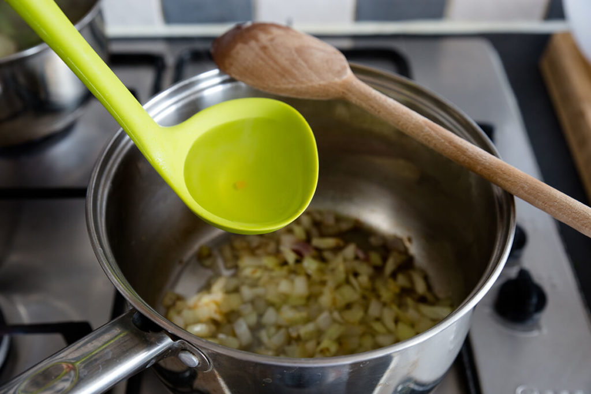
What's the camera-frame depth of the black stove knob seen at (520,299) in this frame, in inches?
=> About 18.3 inches.
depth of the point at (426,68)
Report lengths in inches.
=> About 24.2 inches.
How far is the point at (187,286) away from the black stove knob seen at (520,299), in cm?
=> About 20.6 centimetres.
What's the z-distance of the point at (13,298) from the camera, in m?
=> About 0.482 metres.
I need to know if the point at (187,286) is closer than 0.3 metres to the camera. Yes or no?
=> No.
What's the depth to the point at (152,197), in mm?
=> About 499 millimetres.
